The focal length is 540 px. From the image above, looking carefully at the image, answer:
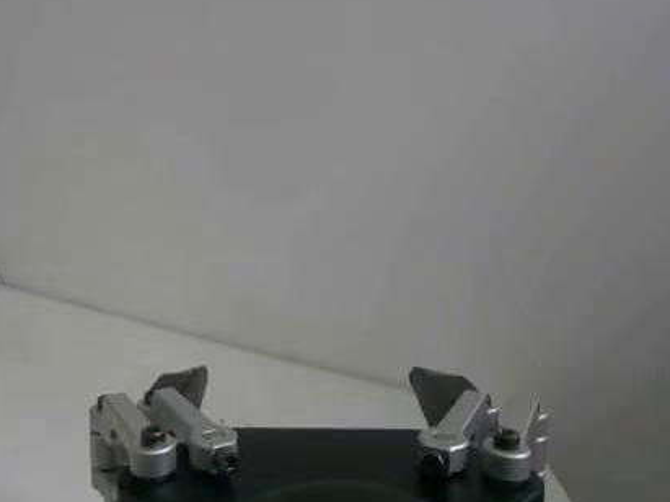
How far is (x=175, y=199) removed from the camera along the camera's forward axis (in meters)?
0.551

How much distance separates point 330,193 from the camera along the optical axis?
541 millimetres

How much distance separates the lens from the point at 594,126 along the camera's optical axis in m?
0.514

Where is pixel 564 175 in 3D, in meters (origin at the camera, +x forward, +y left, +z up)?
(0.524, -0.215, 0.072)

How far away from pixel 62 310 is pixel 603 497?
61.8 centimetres

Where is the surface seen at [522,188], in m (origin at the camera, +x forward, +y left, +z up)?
(0.529, -0.178, 0.060)

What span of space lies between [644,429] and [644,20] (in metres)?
0.398

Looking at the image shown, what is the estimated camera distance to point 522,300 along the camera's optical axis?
0.553 meters

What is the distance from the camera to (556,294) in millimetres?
550

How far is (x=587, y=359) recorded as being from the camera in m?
0.563

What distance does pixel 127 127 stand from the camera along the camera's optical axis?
0.538 m

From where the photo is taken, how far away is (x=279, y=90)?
52.2cm

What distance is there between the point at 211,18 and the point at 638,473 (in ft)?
2.104

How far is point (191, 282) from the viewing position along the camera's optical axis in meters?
0.570

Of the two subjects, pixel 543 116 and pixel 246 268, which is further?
pixel 246 268

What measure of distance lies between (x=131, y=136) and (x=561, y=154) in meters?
0.426

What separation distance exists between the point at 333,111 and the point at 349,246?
13.6cm

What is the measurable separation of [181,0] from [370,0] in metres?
0.184

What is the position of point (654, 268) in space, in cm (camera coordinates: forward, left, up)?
(53.9, -30.5, -1.6)

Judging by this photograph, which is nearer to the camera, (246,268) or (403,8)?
(403,8)
